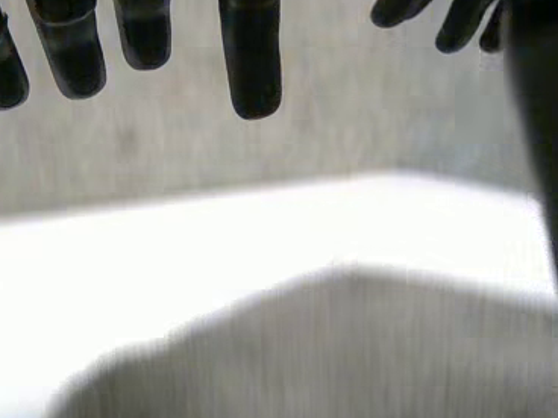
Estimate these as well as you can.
- pixel (360,120) camera distance: 881 mm
- pixel (59,350) camera depth: 315 mm
- pixel (257,255) distance from viewpoint: 494 mm
